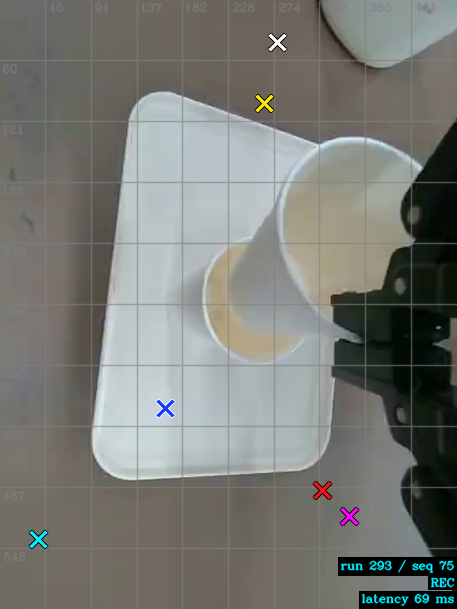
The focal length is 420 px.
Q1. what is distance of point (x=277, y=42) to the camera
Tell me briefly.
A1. 39.2 centimeters from the camera.

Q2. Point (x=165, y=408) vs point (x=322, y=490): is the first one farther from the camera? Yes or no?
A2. No.

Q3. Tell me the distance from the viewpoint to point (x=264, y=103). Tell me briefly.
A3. Approximately 38.4 centimeters.

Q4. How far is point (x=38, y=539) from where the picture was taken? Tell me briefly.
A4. The depth is 29.5 centimeters.

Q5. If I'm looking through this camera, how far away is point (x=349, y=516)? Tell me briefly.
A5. About 41.8 centimeters from the camera.

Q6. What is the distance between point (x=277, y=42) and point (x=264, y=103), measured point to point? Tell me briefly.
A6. Roughly 6.2 centimeters.

